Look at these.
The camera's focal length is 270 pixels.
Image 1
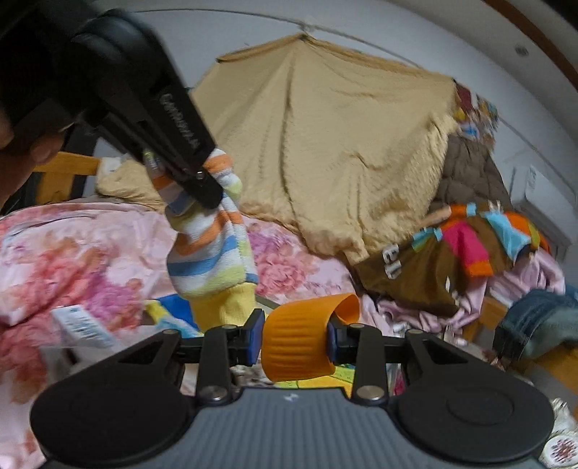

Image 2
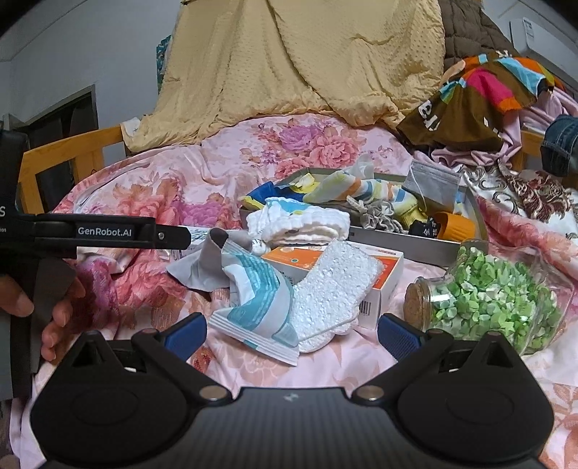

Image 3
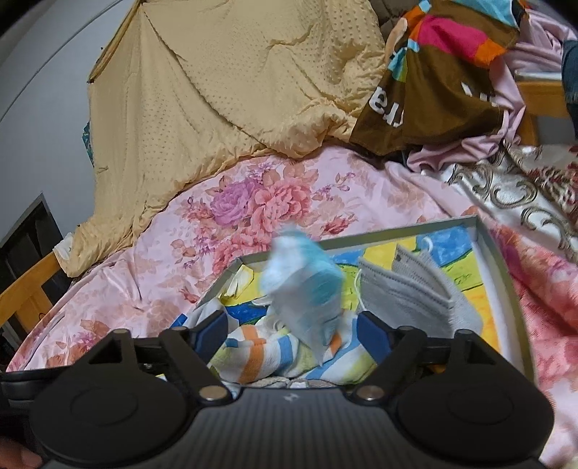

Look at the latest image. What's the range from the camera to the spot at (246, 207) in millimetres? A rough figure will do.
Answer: 577
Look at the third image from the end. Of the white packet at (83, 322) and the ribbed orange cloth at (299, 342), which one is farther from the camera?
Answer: white packet
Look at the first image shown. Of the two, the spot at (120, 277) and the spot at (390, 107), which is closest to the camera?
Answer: spot at (120, 277)
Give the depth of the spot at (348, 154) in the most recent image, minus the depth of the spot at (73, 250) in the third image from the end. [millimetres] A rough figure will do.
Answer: 223
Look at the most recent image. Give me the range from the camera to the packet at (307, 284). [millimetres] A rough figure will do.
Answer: 147
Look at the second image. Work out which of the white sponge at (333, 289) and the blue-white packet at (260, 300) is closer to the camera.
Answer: blue-white packet
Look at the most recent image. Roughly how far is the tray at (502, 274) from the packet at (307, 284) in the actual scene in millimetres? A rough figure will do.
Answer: 185
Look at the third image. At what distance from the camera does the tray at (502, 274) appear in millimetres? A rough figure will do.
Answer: 186
